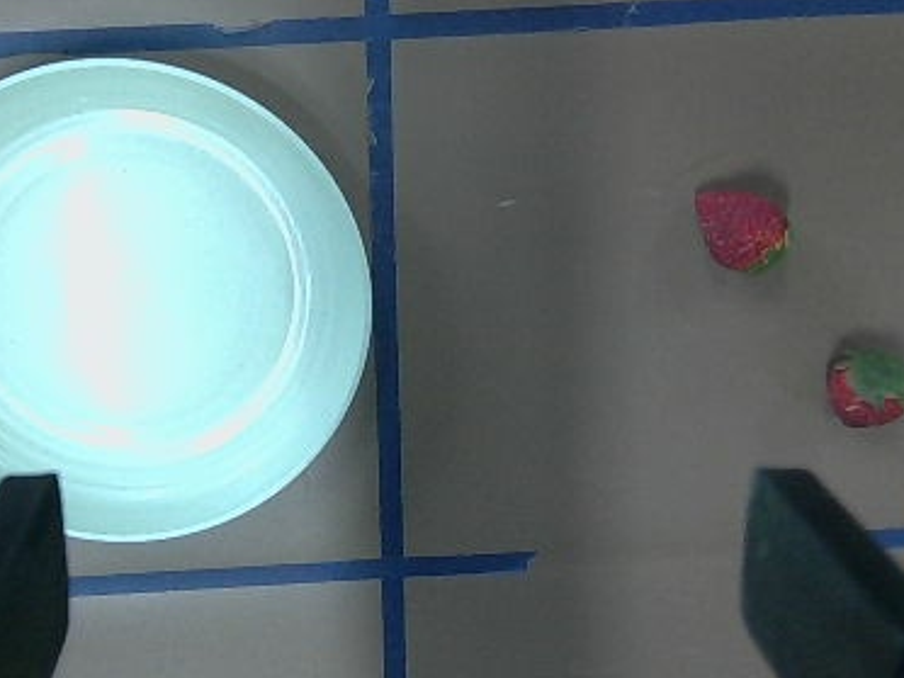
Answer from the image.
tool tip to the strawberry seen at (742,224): 12.8 inches
